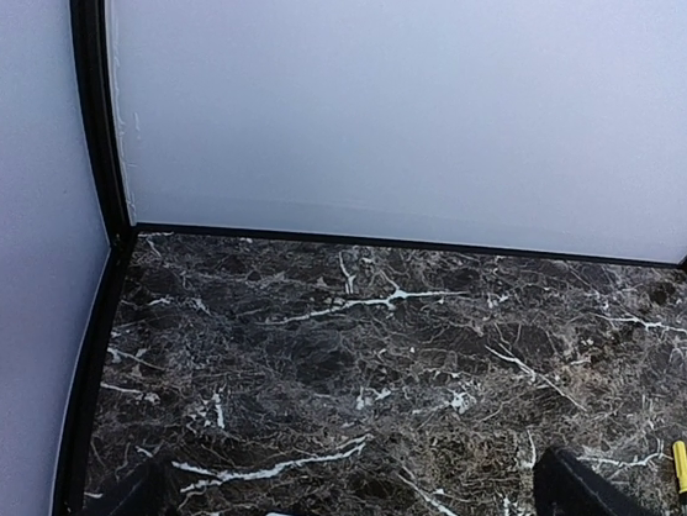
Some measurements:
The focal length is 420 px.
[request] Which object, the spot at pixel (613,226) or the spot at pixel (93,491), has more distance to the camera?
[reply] spot at pixel (613,226)
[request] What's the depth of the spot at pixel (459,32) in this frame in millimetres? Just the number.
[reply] 417
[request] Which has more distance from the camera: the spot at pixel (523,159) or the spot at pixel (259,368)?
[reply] spot at pixel (523,159)
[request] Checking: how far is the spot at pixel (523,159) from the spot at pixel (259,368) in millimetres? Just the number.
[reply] 448
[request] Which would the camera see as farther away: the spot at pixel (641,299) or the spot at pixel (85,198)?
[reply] spot at pixel (641,299)
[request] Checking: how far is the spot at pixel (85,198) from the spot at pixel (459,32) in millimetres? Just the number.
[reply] 476
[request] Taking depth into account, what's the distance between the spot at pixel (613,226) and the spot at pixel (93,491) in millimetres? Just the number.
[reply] 876
